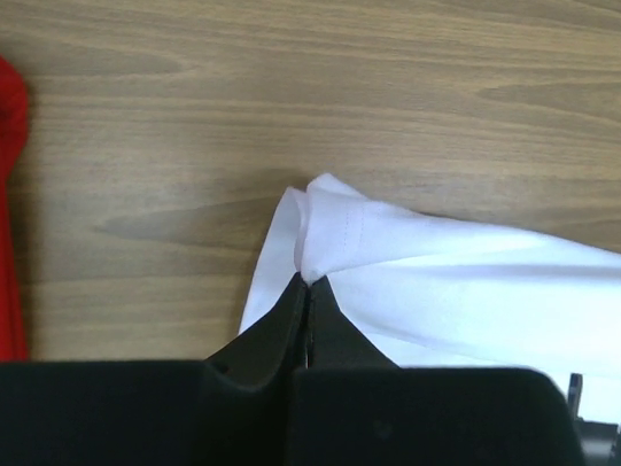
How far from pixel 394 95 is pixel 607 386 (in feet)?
0.698

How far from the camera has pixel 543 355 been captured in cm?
24.0

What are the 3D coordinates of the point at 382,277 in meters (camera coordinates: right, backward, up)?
(0.036, -0.221, -0.022)

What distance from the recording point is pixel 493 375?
3.2cm

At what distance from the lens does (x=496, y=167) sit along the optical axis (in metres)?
0.234

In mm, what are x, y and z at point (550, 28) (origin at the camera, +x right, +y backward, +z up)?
(127, -229, 108)

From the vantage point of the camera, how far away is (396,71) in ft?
0.715

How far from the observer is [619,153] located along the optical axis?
9.71 inches

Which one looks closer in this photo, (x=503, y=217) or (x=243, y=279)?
(x=243, y=279)

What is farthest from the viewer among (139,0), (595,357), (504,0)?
(595,357)

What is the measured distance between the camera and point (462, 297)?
0.225m

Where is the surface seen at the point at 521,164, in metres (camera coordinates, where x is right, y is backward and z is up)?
(0.114, -0.237, 0.037)

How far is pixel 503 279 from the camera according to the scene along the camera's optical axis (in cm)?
22.7

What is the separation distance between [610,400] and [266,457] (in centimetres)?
28.5

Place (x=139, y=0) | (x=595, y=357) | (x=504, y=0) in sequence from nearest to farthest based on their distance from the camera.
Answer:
1. (x=139, y=0)
2. (x=504, y=0)
3. (x=595, y=357)

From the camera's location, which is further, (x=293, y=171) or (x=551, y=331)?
(x=551, y=331)

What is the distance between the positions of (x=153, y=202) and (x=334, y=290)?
0.094 metres

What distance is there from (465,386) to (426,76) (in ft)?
0.702

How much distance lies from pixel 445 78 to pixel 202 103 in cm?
12.0

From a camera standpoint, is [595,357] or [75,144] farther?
[595,357]

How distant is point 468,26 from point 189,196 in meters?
0.162

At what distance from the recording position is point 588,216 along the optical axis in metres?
0.248

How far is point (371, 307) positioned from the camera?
0.221m
